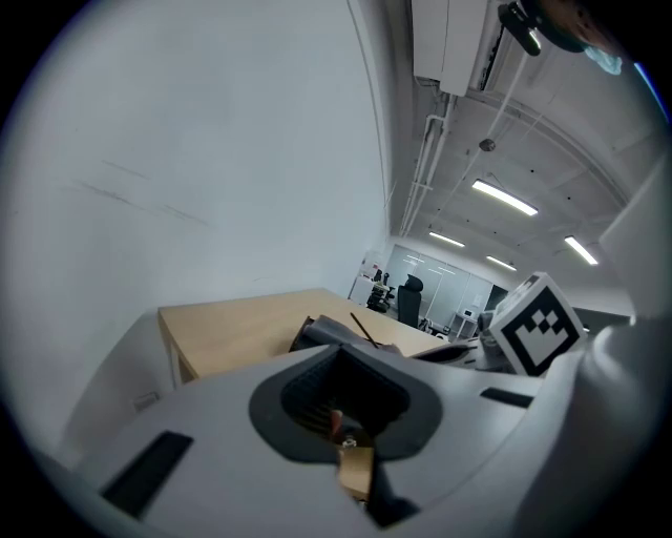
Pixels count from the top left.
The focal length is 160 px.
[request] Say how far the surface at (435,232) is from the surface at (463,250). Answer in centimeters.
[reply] 114.7 cm.
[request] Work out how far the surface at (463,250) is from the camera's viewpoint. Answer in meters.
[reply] 4.322 m.
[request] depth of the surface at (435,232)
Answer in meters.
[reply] 4.482 m.
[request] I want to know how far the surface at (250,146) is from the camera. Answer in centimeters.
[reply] 32.4 cm.
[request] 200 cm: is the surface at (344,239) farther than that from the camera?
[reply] No.
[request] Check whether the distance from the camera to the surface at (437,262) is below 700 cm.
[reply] Yes.
